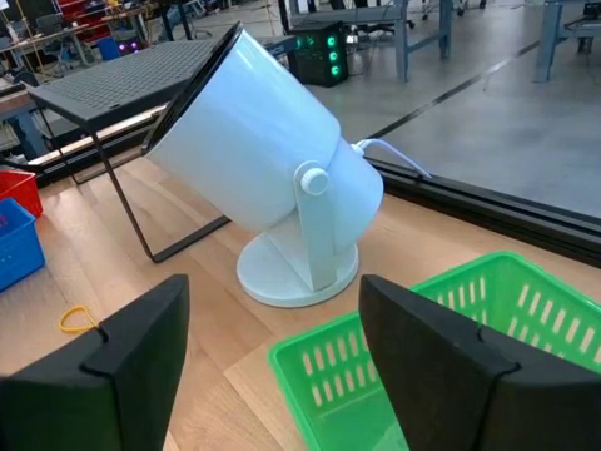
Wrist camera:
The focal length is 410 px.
Q1. Check whether the white cup-like lamp near (244, 138) measures more than 6 cm from side to side.
A1. yep

Q2. Taking depth into account, what's the distance between the white cup-like lamp near (244, 138) and the green basket near (500, 290)? Tell me briefly.
A2. Somewhere around 17.3 cm.

Q3. Work out how long the white cup-like lamp near (244, 138) is. Answer in a sentence.
A3. My estimate is 19.5 cm.

